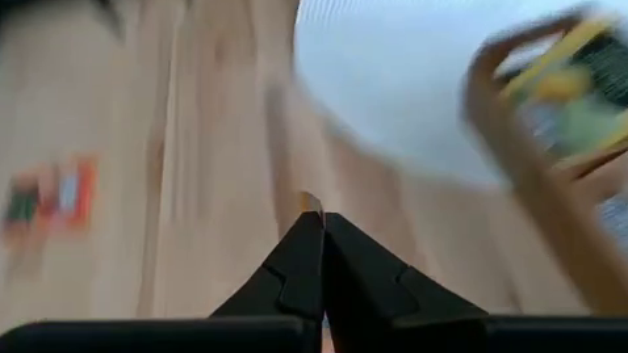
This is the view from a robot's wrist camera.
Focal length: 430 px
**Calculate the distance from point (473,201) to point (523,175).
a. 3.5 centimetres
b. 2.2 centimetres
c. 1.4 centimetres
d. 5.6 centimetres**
a

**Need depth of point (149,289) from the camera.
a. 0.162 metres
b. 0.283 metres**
b

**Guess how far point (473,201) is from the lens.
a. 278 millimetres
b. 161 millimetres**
a

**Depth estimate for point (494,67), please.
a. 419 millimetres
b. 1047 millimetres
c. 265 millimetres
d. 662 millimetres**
c

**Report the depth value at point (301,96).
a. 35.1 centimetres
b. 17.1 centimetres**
a

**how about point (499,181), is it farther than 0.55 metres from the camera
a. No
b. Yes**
a

